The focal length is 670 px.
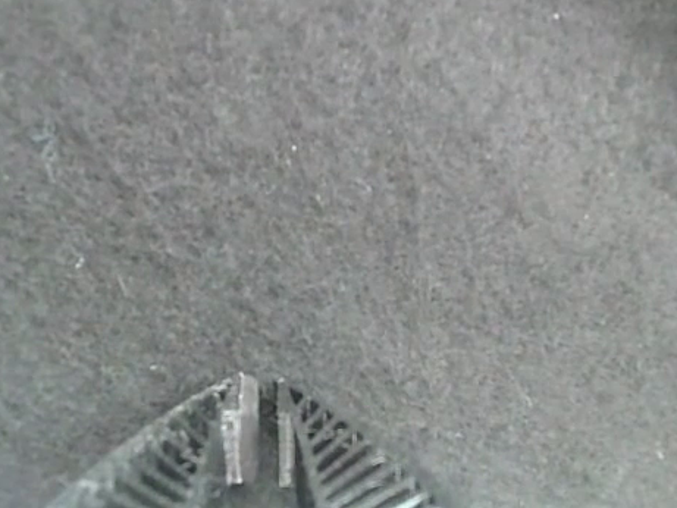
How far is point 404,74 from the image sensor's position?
0.139 meters

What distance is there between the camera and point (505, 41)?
14.3cm

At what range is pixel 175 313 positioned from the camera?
0.134 meters

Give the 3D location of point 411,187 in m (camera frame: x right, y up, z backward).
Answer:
(0.015, 0.014, -0.140)

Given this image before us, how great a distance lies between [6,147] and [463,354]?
10.2cm

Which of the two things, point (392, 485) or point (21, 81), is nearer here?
point (392, 485)

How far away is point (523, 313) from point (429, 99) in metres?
0.049

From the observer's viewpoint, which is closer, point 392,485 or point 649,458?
point 392,485

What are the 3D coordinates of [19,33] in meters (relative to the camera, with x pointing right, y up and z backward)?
(-0.062, 0.043, -0.127)

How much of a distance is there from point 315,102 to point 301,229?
26 mm

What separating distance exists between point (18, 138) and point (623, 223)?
126mm

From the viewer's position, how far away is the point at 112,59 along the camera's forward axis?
0.427 feet

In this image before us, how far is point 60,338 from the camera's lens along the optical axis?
0.130m

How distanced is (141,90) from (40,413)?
6.8 cm

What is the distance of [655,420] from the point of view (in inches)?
5.93

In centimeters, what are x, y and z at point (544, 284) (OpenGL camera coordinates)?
(4.3, -0.6, -14.5)

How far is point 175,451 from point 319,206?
57mm

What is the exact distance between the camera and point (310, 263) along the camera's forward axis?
13.7 centimetres

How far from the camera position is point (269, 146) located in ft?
0.444

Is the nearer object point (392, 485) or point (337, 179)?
point (392, 485)

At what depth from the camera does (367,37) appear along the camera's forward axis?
0.453 ft
